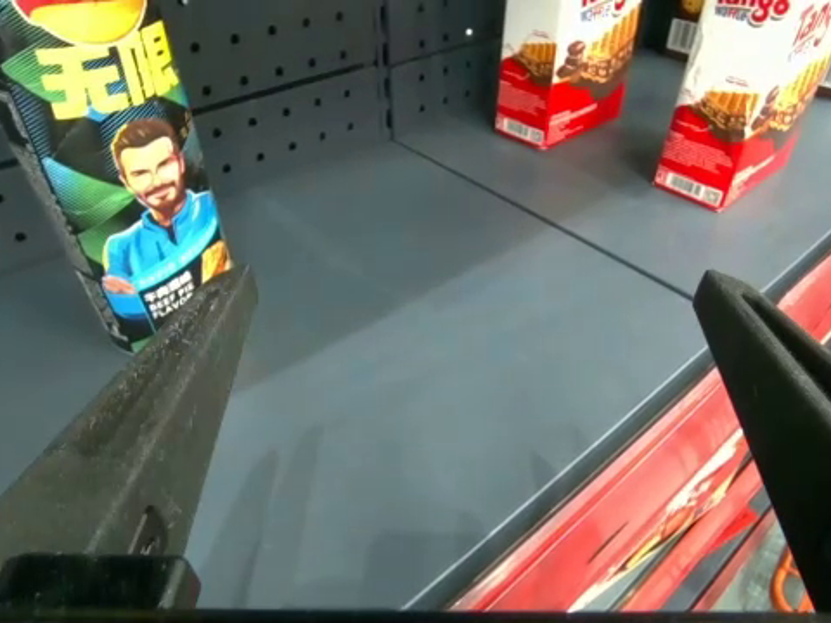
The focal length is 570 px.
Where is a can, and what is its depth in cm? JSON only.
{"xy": [71, 66], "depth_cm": 17.2}
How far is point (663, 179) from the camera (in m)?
0.350
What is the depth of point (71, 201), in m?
0.198
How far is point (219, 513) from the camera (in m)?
0.194
